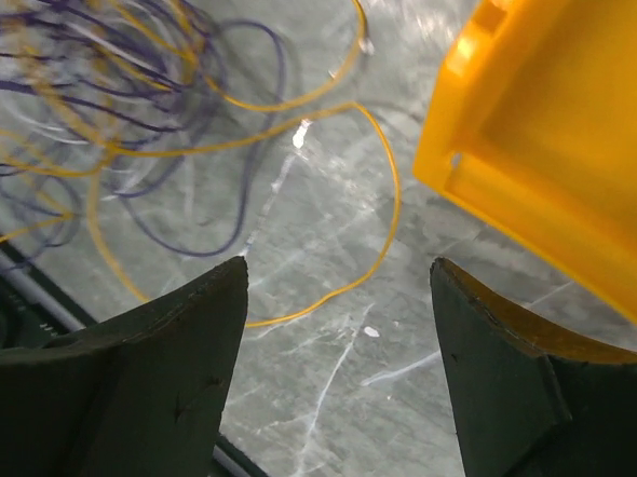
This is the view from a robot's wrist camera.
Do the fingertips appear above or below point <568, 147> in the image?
In the image, the fingertips are below point <568, 147>.
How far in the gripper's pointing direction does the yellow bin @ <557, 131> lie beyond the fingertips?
0.056 m along the approach axis.
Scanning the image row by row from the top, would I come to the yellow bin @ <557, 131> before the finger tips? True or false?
True.
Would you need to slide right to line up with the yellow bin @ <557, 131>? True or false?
True.
